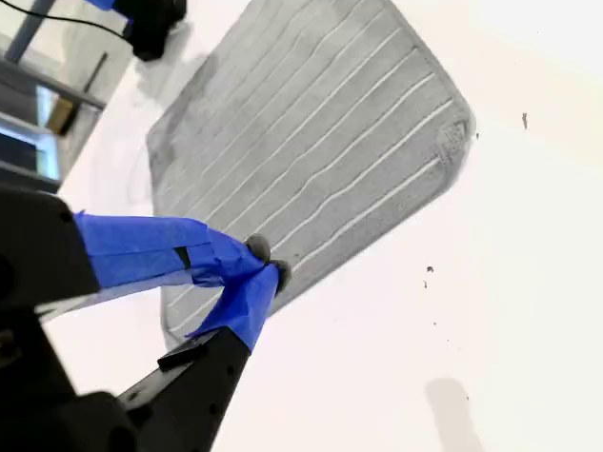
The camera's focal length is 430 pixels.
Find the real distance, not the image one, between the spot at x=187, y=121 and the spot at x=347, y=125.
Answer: It comes to 242 mm.
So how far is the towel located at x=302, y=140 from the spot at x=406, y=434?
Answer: Somewhere around 202 mm.
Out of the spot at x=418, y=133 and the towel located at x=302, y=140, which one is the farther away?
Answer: The towel located at x=302, y=140.
